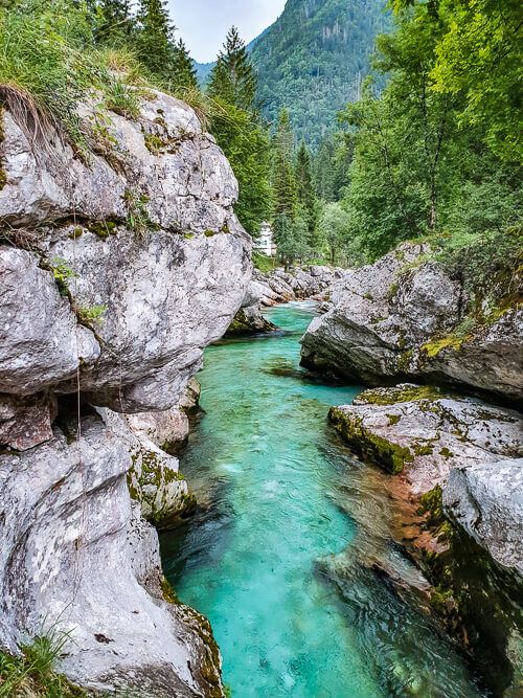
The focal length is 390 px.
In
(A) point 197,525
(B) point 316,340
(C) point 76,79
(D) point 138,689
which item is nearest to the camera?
(D) point 138,689

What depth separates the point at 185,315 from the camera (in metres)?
4.27

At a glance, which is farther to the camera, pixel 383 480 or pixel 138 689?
pixel 383 480

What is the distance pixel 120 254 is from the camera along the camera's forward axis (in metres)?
3.63

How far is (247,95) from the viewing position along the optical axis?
3372cm

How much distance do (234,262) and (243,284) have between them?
290mm

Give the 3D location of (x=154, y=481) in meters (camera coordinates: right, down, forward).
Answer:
(-1.75, 2.16, 6.29)

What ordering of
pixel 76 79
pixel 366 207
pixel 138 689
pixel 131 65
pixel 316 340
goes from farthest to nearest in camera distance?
pixel 366 207 → pixel 316 340 → pixel 131 65 → pixel 76 79 → pixel 138 689

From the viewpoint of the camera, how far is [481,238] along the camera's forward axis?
29.6 feet

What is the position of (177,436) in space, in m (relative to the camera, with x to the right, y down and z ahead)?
(-1.99, 2.08, 9.14)

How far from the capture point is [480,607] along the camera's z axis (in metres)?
4.54

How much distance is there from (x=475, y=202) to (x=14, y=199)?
1122 cm

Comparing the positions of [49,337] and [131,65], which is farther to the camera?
[131,65]

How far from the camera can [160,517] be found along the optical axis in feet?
20.9

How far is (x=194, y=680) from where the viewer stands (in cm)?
340

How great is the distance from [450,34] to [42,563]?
11.1 metres

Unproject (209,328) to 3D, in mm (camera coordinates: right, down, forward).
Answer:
(-616, -249, 4594)

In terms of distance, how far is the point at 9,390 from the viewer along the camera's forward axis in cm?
310

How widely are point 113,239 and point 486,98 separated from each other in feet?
29.5

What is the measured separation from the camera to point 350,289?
12.8m

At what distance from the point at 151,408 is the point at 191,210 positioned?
2363mm

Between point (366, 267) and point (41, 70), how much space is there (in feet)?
37.4
